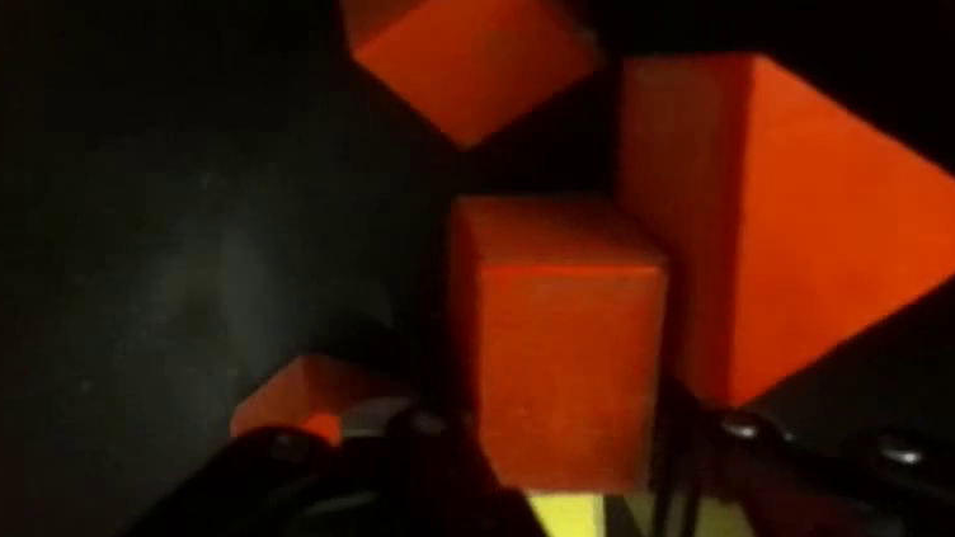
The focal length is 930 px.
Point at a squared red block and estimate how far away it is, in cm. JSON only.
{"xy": [568, 368], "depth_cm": 14.1}
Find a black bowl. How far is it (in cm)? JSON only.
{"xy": [116, 139], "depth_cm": 15.1}
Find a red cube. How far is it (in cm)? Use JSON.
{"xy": [473, 50], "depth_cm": 14.0}
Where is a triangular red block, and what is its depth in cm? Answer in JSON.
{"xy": [840, 227], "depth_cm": 12.0}
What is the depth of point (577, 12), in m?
0.143
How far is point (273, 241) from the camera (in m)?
0.184
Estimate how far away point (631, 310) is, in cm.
13.8
